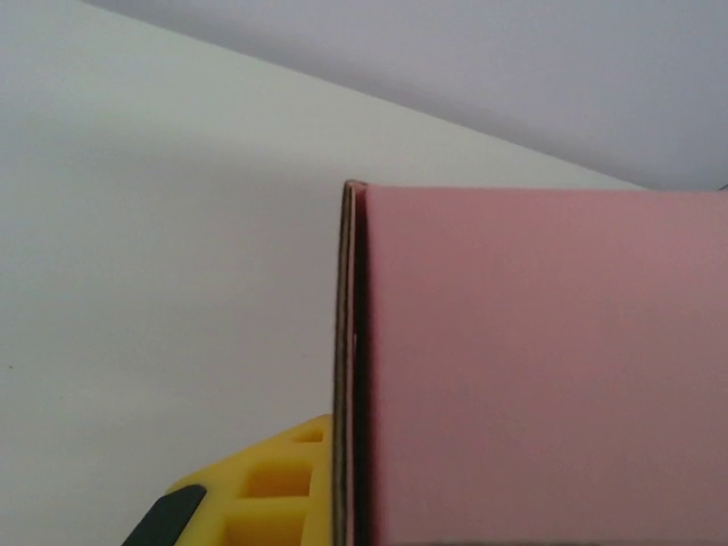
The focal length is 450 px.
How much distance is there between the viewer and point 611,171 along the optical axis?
2.005 ft

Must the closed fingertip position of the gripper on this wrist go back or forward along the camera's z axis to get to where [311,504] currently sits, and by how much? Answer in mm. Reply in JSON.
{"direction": "back", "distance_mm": 33}

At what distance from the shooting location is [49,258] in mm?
227

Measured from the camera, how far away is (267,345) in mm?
255

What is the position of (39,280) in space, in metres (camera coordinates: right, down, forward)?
(-0.160, 0.004, 0.220)

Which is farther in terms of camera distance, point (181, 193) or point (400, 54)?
point (400, 54)

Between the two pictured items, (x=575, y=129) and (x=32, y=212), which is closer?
(x=32, y=212)

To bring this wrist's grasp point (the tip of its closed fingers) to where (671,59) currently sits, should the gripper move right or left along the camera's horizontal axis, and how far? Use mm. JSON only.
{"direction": "right", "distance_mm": 324}

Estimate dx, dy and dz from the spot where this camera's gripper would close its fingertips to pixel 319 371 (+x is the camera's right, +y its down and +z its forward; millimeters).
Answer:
(-26, 23, 166)

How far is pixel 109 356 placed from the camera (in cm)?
21.6

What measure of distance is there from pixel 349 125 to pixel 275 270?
0.176 metres

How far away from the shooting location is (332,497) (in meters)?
0.060

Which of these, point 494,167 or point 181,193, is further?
point 494,167

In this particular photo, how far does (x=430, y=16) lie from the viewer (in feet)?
1.321

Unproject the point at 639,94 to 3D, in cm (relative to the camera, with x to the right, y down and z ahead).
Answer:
(31.6, -20.1, 50.0)

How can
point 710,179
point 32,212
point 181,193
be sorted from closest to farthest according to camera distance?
1. point 32,212
2. point 181,193
3. point 710,179

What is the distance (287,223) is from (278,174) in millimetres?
44

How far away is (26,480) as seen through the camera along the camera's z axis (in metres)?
0.179

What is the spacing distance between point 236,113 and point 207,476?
0.324 m

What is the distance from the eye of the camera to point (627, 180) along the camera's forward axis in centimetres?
63.2

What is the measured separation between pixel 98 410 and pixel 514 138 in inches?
20.12

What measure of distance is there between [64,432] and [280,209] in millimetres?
180

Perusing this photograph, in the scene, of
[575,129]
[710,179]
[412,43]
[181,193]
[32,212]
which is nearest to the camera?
[32,212]

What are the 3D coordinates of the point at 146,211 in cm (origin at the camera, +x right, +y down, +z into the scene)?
(-12.8, -3.7, 26.6)

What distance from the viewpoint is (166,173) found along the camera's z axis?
286mm

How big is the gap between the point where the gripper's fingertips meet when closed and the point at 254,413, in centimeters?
15.4

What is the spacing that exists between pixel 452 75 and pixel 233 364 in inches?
14.67
